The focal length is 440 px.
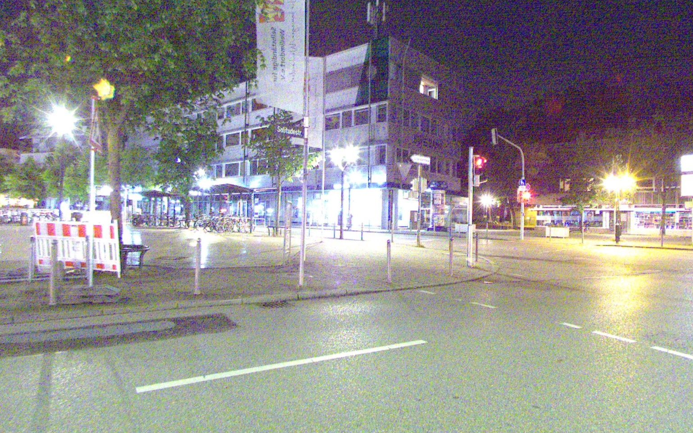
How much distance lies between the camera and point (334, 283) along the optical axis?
860 centimetres

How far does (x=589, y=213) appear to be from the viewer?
51.5 metres

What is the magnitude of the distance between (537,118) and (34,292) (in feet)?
243

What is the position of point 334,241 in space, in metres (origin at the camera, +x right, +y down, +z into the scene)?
(-0.53, 0.99, 18.53)

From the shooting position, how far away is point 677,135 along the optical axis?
4089cm

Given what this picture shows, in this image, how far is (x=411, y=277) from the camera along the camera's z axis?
33.2ft

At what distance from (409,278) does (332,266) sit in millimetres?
2134

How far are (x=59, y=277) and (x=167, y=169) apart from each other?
73.1 ft

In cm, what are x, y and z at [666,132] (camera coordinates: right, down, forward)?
(2774, -705, 3881)

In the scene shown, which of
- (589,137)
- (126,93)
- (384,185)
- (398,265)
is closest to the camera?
(126,93)

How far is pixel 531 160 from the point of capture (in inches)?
1821

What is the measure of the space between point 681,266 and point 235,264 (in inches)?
527

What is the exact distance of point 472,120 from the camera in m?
72.3

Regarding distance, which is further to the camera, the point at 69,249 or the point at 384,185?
the point at 384,185

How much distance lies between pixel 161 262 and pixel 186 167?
2065 cm

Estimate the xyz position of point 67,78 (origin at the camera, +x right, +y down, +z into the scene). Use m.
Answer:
(-5.42, -2.57, 8.55)

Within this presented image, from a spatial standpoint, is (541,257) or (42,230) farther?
(541,257)

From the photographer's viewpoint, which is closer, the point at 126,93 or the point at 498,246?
the point at 126,93

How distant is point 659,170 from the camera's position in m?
40.6

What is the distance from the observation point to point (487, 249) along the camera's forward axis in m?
19.0

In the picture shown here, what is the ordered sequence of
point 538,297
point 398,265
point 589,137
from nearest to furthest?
1. point 538,297
2. point 398,265
3. point 589,137

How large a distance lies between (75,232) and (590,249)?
19.4m

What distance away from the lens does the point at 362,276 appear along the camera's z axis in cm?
985
